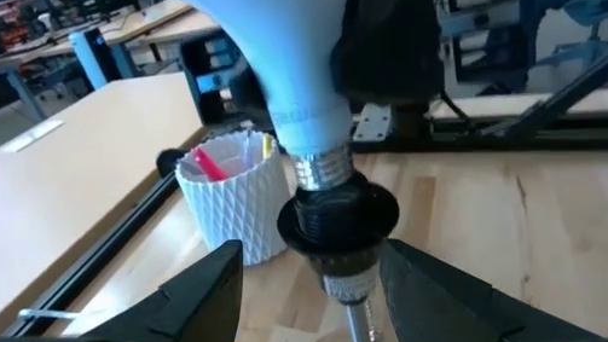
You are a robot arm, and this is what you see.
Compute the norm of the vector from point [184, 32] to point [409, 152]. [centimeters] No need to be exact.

In the real scene, point [184, 32] and point [409, 152] are separated by 189 centimeters, point to point.

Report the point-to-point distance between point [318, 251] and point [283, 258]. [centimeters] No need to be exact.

Measured in 3D, the distance from point [318, 251] to point [283, 258] is 30 centimeters.

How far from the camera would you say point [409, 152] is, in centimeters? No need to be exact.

Point [409, 152] is at a depth of 59 centimeters.

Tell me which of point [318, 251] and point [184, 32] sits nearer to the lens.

Checking point [318, 251] against point [184, 32], the one with less depth is point [318, 251].

